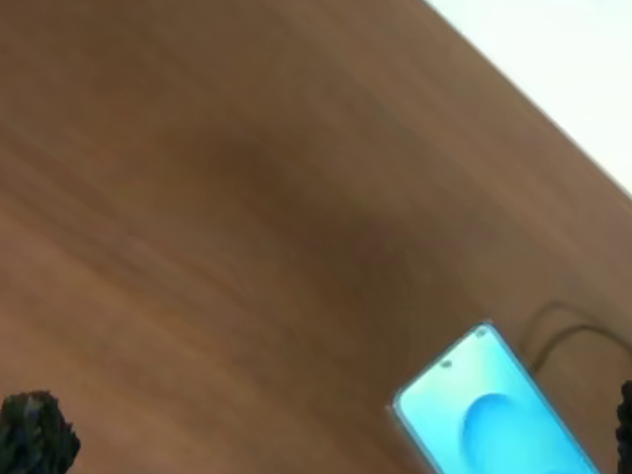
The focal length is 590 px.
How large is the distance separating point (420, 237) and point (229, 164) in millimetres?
177

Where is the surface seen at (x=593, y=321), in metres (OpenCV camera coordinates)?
(0.279, 0.085, 0.575)

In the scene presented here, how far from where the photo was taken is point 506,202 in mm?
567

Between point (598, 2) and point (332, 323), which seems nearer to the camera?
point (332, 323)

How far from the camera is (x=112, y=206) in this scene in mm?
398

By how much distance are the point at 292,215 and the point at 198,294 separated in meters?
0.10

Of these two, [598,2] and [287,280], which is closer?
[287,280]

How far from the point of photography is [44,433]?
3.63 inches

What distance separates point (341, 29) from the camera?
0.53 m

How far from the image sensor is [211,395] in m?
0.39

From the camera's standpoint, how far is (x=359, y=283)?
466mm

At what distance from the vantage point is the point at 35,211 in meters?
0.38

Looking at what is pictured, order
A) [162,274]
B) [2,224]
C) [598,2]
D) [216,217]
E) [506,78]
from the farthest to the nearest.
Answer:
[506,78]
[598,2]
[216,217]
[162,274]
[2,224]

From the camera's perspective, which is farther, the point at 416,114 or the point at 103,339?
the point at 416,114

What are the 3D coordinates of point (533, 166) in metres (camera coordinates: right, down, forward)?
(0.229, -0.074, 0.600)

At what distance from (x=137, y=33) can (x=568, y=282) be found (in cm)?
45.5

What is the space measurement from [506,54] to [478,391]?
44.6 centimetres

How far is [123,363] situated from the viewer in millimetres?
375

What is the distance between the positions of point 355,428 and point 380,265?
0.13m

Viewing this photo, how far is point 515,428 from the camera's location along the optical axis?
0.26 m

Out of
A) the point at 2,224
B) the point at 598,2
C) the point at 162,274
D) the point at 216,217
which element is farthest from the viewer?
the point at 598,2

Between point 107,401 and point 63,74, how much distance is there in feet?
0.72

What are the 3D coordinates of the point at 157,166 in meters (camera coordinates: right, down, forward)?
(-0.112, -0.050, 0.420)
